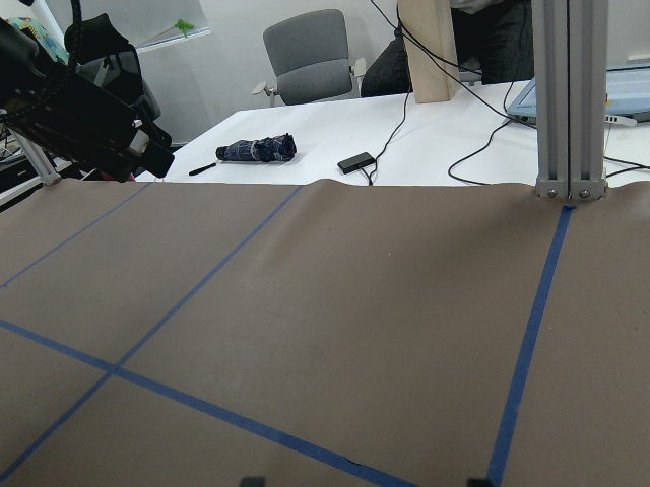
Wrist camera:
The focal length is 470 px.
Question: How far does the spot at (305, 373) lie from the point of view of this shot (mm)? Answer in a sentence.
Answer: Seen from the camera, the spot at (305, 373) lies at a depth of 434 mm.

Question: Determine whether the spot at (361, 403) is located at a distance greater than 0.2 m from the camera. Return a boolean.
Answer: true

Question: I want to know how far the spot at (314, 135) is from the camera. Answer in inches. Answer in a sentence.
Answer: The distance from the camera to the spot at (314, 135) is 49.8 in.

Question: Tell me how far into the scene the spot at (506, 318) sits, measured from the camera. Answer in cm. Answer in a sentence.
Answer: The spot at (506, 318) has a depth from the camera of 42.0 cm.

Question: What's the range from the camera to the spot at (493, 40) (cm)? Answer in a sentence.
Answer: The z-distance from the camera to the spot at (493, 40) is 131.1 cm.

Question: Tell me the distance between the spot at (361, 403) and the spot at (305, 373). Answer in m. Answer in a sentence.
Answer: The Euclidean distance from the spot at (361, 403) to the spot at (305, 373) measures 0.066 m.

